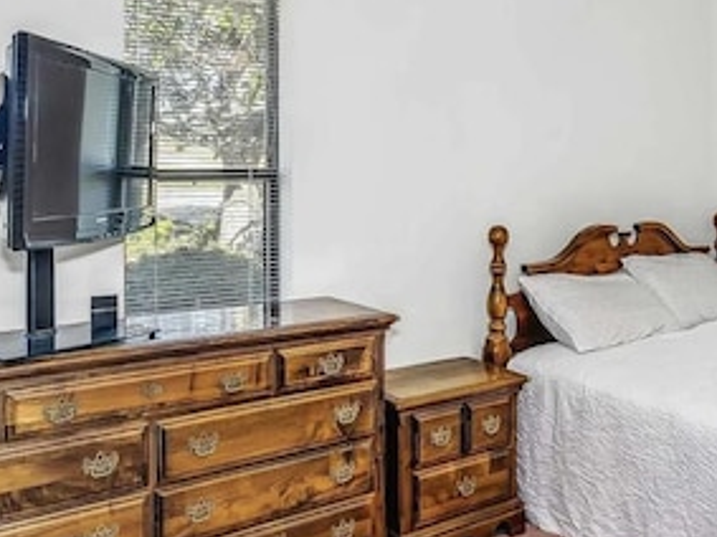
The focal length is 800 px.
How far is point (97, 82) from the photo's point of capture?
7.86ft

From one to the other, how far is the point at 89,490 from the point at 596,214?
254 cm

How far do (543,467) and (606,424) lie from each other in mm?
395

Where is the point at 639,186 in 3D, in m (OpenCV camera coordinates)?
(1.44, -0.42, 3.94)

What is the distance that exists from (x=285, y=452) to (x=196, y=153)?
1.12 meters

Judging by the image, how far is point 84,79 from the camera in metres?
2.33

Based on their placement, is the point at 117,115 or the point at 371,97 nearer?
the point at 117,115

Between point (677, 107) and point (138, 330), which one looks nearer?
point (138, 330)

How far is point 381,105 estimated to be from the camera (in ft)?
10.4

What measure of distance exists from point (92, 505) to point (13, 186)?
0.84 meters

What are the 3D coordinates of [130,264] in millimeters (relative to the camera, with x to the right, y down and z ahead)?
(-757, -21, 2884)

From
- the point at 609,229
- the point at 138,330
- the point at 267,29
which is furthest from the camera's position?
the point at 609,229

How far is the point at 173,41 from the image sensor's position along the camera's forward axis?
2886 mm

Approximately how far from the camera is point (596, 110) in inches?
147

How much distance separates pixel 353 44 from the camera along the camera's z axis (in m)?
3.08

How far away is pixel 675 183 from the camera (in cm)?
408

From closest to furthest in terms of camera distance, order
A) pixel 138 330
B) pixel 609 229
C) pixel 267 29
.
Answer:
pixel 138 330
pixel 267 29
pixel 609 229

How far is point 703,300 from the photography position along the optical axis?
3.56m

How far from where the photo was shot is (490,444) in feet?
9.94

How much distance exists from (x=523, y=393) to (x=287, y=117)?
1.41 metres

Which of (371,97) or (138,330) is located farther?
(371,97)

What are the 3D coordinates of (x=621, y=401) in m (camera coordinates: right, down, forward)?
(0.92, 0.46, 2.75)

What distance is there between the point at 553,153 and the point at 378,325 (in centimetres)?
149
